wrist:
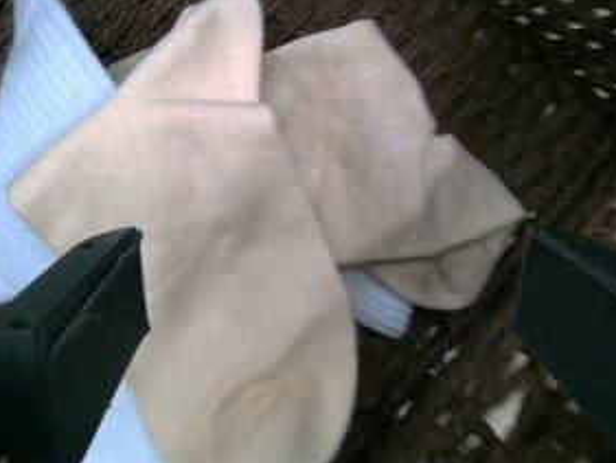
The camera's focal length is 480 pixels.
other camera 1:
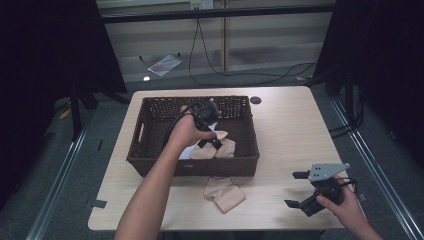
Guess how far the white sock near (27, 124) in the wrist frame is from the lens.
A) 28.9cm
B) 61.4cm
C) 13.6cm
C) 13.6cm
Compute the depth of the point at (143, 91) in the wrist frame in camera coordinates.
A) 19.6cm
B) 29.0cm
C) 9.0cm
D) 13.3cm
D) 13.3cm
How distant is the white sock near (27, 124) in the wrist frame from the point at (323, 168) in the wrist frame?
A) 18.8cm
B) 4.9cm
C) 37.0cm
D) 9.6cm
D) 9.6cm
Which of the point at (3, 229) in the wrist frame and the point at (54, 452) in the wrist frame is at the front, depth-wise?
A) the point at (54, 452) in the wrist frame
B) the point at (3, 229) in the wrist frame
A) the point at (54, 452) in the wrist frame
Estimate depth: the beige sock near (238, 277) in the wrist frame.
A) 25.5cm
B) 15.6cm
B) 15.6cm
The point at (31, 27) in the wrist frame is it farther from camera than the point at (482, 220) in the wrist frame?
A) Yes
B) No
B) No
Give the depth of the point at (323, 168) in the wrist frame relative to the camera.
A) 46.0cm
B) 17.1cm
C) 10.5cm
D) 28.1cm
B) 17.1cm
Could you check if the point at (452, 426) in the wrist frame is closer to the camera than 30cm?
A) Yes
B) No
A) Yes
